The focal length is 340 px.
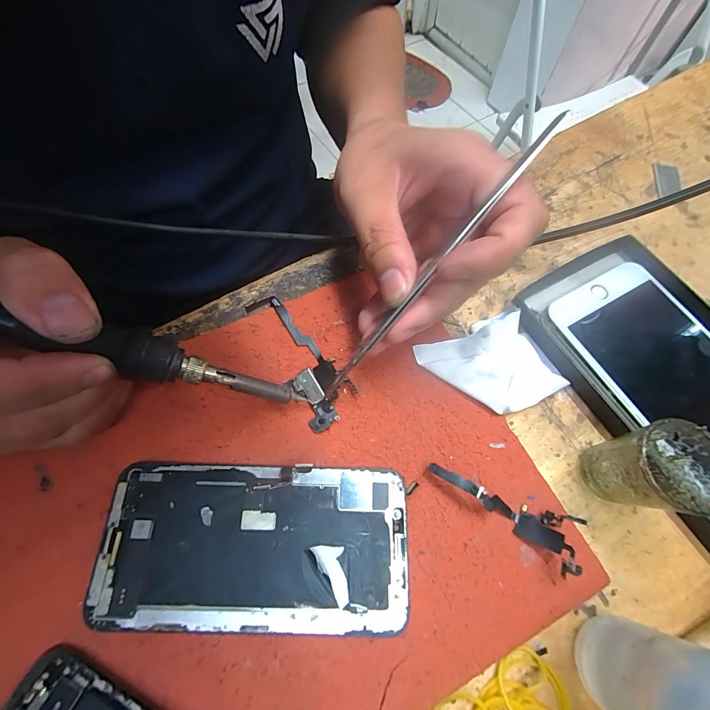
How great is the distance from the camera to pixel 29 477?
17.1 centimetres

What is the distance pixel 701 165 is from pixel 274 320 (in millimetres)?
350

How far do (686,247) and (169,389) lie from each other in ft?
1.146

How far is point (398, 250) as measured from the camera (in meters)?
0.157

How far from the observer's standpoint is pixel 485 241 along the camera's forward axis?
13.7 centimetres

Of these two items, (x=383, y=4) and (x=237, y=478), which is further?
(x=383, y=4)

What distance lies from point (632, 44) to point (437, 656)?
1.859 meters

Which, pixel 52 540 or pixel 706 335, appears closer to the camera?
pixel 52 540

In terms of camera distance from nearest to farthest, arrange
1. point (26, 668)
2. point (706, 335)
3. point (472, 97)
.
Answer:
1. point (26, 668)
2. point (706, 335)
3. point (472, 97)

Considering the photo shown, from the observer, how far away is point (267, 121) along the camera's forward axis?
27.1cm

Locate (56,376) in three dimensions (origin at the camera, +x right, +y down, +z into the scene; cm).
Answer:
(-10.6, 0.8, 12.2)

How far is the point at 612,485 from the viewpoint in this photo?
15.8 cm

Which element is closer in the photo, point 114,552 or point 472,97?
point 114,552

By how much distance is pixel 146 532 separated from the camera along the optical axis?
160 millimetres

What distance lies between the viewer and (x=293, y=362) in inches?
7.83

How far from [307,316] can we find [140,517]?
0.433ft

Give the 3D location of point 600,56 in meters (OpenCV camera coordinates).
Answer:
(0.898, -1.090, 1.259)

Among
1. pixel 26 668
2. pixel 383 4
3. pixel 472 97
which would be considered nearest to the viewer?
pixel 26 668

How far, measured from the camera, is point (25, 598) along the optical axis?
15.2 centimetres

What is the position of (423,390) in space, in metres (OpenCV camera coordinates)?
(0.039, 0.020, 0.194)

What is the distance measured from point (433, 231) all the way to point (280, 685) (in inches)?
8.60

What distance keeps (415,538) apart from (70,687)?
151 millimetres

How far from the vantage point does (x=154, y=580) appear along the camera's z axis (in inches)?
6.07
